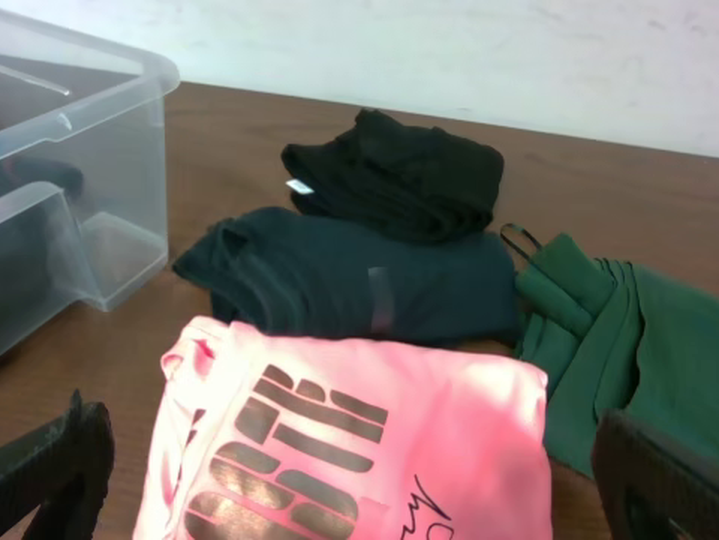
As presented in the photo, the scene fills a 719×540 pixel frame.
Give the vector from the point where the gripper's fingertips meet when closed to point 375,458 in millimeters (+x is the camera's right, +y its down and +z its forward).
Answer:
(8, 45, 111)

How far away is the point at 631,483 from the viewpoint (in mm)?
84

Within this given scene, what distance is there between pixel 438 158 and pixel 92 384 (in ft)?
0.979

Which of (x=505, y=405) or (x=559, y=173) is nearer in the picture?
(x=505, y=405)

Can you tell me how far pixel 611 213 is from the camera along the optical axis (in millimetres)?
467

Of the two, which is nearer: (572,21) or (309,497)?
(309,497)

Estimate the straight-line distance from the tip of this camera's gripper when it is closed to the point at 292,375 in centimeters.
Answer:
13.6

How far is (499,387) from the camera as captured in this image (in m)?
0.225

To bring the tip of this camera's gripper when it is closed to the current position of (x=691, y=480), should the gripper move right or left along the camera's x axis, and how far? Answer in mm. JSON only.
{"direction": "right", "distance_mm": 49}

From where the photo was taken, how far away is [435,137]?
0.428m

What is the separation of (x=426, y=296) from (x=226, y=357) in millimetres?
126

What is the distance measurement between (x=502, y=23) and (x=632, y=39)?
144 mm

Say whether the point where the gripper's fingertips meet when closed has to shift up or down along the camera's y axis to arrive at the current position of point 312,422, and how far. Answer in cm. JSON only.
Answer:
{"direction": "down", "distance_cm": 3.2}

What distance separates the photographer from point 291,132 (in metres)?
0.531

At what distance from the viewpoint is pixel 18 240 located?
250 millimetres

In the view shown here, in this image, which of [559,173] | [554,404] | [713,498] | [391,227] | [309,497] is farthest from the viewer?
[559,173]

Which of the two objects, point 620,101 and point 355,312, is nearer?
point 355,312

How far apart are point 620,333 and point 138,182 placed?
306 millimetres

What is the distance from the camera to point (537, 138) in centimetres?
58.3

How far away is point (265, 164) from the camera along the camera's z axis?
0.474 m

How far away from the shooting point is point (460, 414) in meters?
0.220

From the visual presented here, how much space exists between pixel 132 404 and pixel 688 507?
0.857ft

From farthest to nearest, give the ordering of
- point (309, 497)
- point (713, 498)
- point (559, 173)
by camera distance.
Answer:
point (559, 173)
point (309, 497)
point (713, 498)

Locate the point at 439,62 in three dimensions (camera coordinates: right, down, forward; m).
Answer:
(0.093, -0.242, 0.566)

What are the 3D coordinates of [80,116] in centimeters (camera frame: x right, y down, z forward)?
(-13.7, -7.5, 23.4)

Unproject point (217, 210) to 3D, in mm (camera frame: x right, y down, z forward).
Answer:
(-119, -50, 407)

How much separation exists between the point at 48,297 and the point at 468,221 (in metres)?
0.280
